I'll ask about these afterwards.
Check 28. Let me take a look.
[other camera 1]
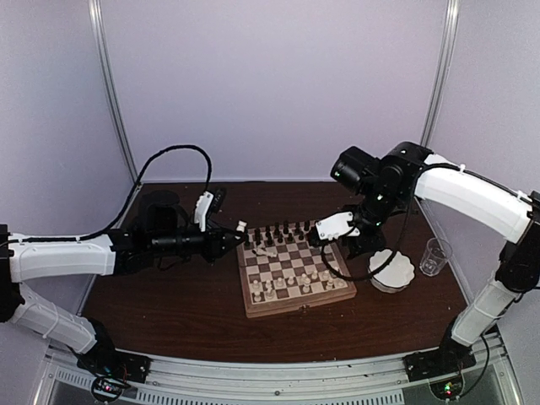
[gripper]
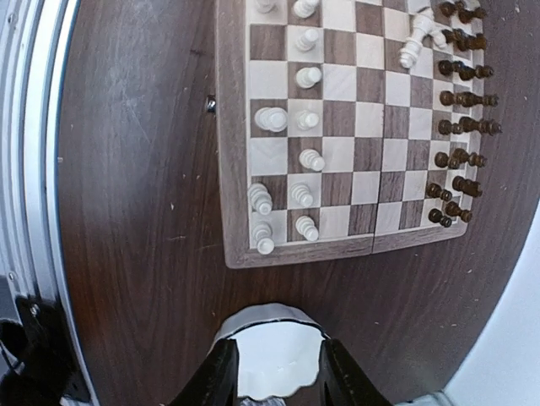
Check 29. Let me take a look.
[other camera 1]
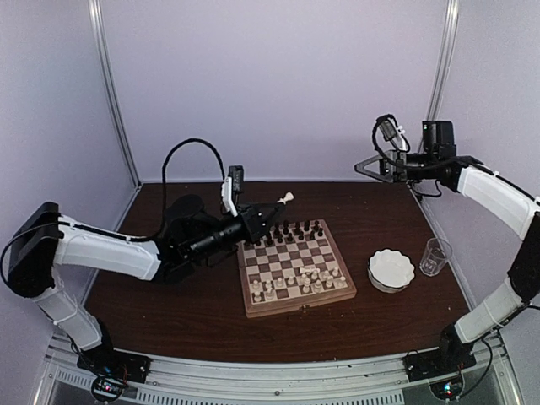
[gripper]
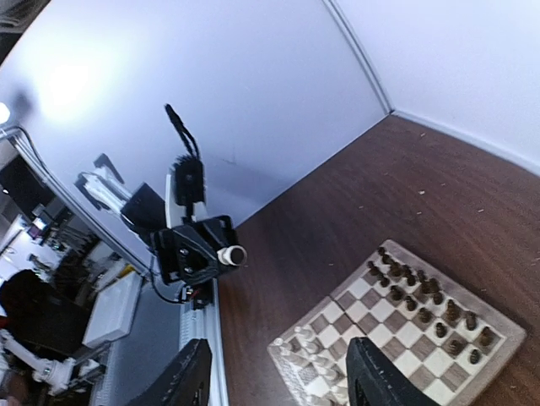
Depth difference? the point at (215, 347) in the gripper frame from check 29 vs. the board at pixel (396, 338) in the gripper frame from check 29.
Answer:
by 215 millimetres
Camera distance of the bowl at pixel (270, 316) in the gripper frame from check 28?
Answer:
About 260 millimetres.
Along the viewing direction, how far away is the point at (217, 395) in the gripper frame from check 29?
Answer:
Somewhere near 455 millimetres.
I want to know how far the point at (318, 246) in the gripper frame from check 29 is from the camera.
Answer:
612 millimetres or so.
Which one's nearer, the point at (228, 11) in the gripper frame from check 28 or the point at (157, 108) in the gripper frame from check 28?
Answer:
The point at (228, 11) in the gripper frame from check 28 is closer.
